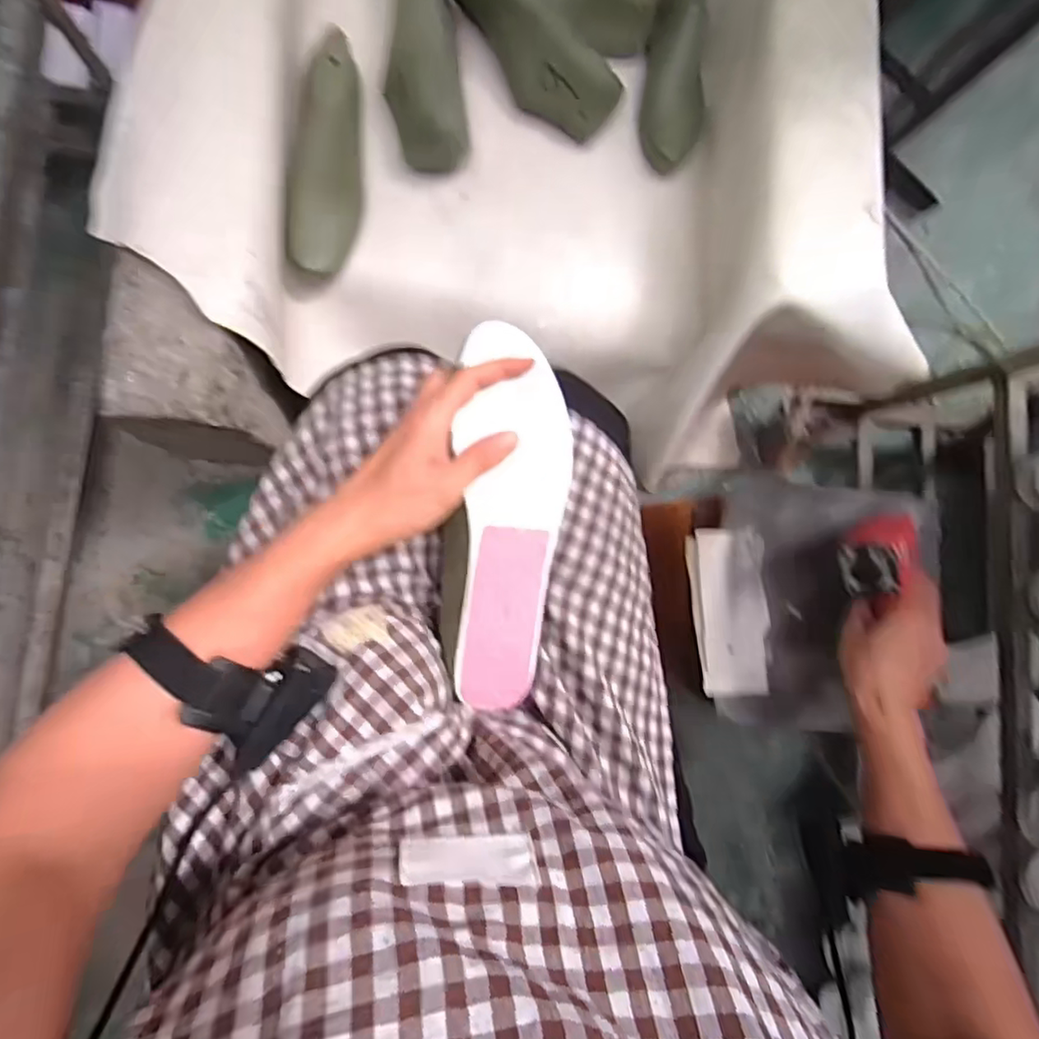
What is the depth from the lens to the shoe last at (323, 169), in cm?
69.0
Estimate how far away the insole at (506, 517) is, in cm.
41.0
